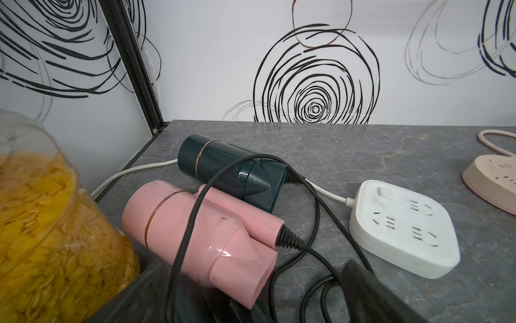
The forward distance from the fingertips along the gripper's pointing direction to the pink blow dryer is 4 cm.
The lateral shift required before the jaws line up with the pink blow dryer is 2 cm left.
